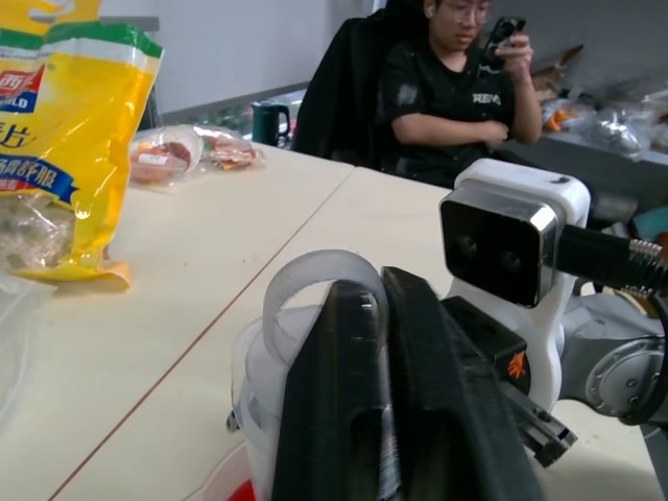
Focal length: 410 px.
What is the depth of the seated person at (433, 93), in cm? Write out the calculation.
Real span ≈ 43.4 cm
Edges: (377, 93), (535, 93)
Span in pixels = 535 − 377 = 158 px
Depth = focal length × real span / span in pixels = 410 × 43.4 / 158 = 112.6 cm
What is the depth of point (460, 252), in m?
0.160
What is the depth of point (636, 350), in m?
0.213
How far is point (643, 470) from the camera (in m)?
0.308
